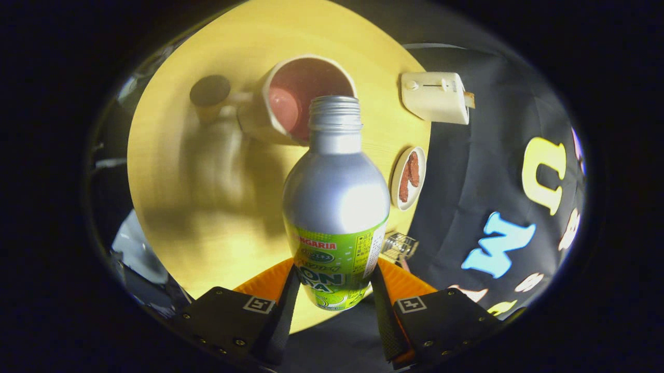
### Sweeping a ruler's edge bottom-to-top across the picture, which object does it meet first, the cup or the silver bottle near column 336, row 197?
the silver bottle

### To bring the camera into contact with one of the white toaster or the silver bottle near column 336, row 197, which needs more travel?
the white toaster

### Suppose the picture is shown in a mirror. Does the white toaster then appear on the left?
yes

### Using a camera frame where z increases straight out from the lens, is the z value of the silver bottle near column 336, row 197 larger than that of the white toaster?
no

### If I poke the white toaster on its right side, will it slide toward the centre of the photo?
yes

